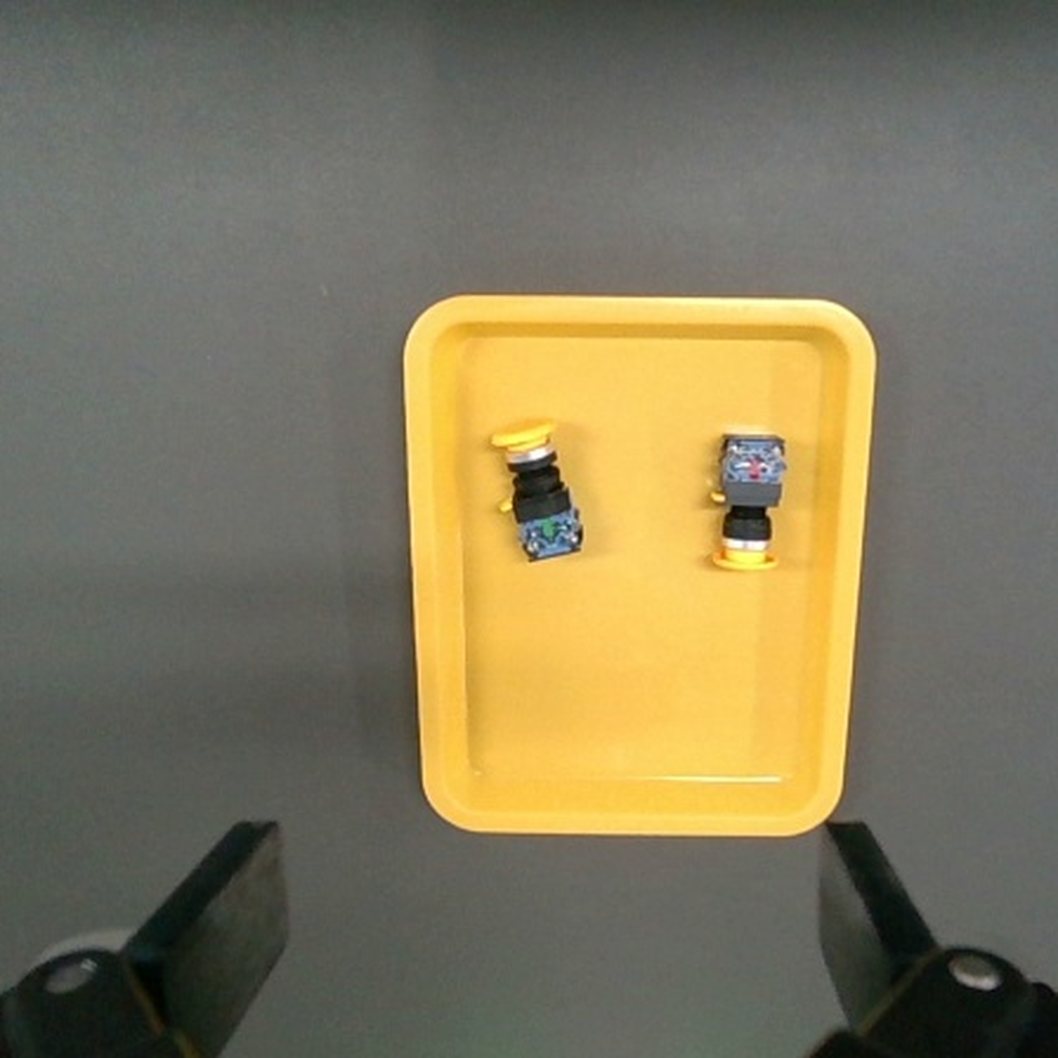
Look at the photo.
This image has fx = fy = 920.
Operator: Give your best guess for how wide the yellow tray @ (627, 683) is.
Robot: Something like 26.4 cm.
